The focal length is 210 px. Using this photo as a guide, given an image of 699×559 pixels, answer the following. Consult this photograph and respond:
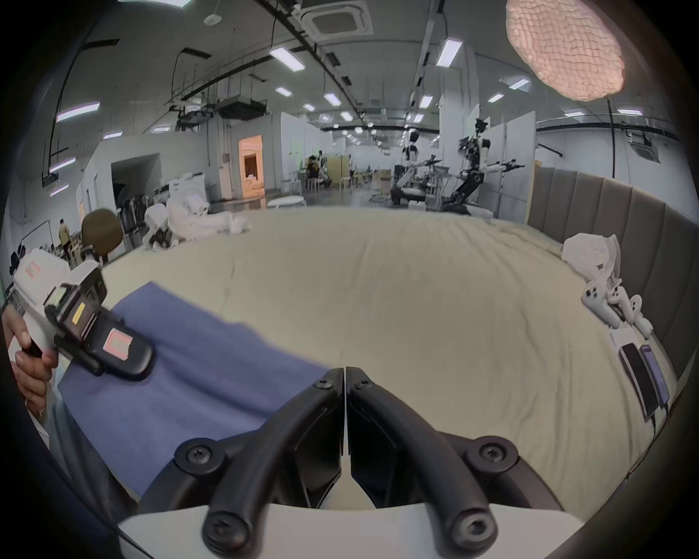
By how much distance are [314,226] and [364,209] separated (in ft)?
1.15

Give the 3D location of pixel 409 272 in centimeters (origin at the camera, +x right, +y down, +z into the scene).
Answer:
(11.3, -1.6, 38.3)

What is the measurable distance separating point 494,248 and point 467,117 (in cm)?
609.8

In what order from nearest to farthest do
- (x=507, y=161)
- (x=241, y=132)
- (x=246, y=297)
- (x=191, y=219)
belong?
(x=246, y=297) → (x=191, y=219) → (x=507, y=161) → (x=241, y=132)

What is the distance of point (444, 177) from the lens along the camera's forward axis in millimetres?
3813

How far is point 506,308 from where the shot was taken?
0.898 ft

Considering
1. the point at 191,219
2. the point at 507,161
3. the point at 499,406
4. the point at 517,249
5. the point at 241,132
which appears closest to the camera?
the point at 499,406

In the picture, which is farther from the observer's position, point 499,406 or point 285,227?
point 285,227

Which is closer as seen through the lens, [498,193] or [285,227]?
[285,227]

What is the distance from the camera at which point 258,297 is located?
31.1cm

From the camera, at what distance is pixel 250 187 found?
21.623ft

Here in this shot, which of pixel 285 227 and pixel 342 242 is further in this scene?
pixel 285 227

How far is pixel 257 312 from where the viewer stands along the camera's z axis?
0.916ft

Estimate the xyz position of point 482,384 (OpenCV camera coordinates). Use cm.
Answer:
(13.9, 10.9, 17.0)

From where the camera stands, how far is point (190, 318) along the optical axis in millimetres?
257

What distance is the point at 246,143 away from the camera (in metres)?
5.84

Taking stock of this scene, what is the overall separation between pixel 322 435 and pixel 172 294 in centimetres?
42.5

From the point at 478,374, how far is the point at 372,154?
7201 mm

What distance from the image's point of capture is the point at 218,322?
254 millimetres

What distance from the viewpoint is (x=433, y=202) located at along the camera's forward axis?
376.8cm

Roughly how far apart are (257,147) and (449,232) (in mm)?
7803

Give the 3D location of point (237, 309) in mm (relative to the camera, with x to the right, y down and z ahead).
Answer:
(-171, 45, 283)

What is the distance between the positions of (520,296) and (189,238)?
1.02 metres
